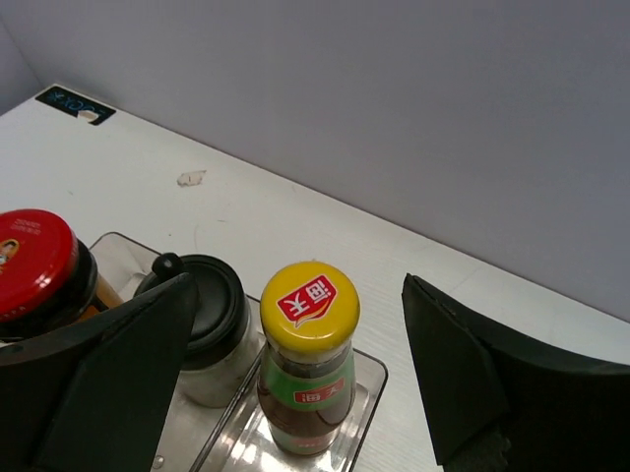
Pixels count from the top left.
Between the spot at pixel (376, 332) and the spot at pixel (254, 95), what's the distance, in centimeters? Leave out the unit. 24.1
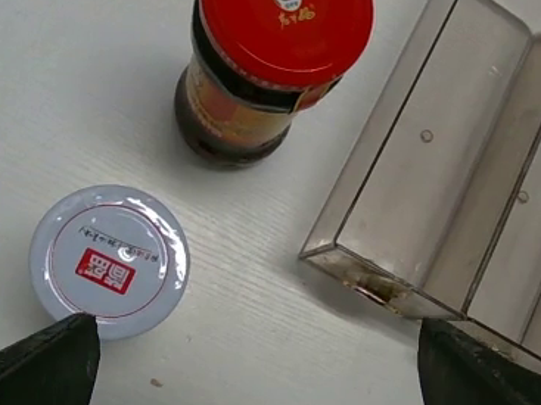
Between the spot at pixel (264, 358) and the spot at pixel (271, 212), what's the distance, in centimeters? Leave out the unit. 8.5
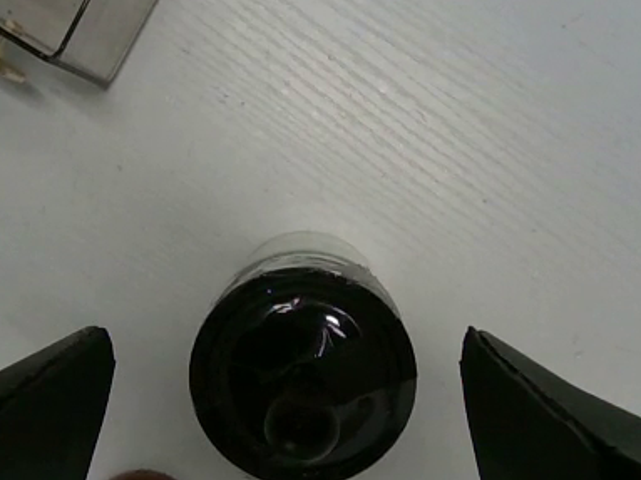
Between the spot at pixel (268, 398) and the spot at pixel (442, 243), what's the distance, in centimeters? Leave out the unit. 13.7
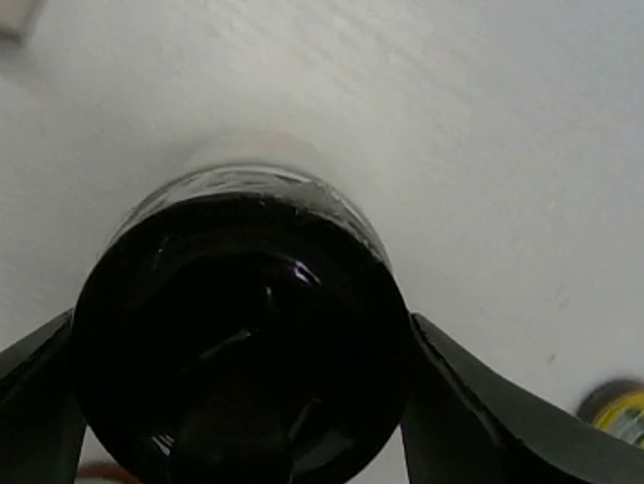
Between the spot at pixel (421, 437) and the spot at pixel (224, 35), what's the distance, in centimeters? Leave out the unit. 17.9
